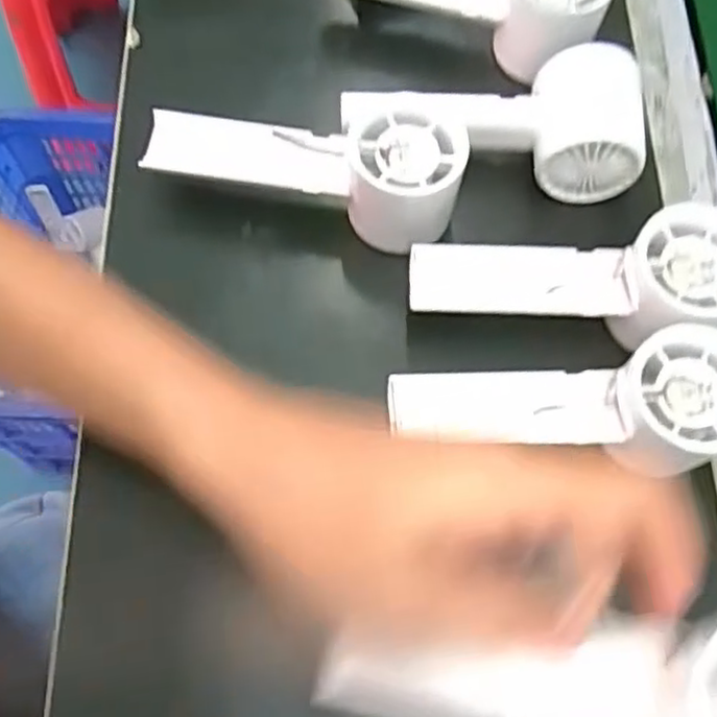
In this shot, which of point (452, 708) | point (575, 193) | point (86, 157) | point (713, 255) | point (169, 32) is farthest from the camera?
point (86, 157)

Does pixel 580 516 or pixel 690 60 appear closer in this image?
pixel 580 516

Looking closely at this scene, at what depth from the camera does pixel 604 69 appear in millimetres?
366

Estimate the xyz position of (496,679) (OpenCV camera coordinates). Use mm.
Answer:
(41, 95, 206)

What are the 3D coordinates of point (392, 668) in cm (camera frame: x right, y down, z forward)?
(1.0, 8.9, 20.0)

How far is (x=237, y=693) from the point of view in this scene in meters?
0.433

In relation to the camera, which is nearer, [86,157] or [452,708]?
[452,708]

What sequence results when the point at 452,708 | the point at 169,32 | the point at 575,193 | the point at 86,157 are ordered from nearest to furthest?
1. the point at 452,708
2. the point at 575,193
3. the point at 169,32
4. the point at 86,157

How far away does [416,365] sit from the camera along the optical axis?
329mm

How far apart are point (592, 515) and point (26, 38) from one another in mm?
1161

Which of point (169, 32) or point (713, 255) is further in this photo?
point (169, 32)

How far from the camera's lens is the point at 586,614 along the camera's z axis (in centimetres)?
21.6

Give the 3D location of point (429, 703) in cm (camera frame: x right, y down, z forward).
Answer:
(2.1, 9.9, 20.0)

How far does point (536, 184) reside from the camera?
1.298 feet

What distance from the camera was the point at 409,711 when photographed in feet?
0.655

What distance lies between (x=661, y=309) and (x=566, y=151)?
0.098 metres

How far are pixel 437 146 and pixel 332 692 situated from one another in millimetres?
257

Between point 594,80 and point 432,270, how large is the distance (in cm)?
12.7

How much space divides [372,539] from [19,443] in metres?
0.834

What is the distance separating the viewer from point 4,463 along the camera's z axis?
88.8cm

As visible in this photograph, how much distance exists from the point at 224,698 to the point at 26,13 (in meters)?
1.005

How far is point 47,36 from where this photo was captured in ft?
3.588

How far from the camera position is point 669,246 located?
1.114ft
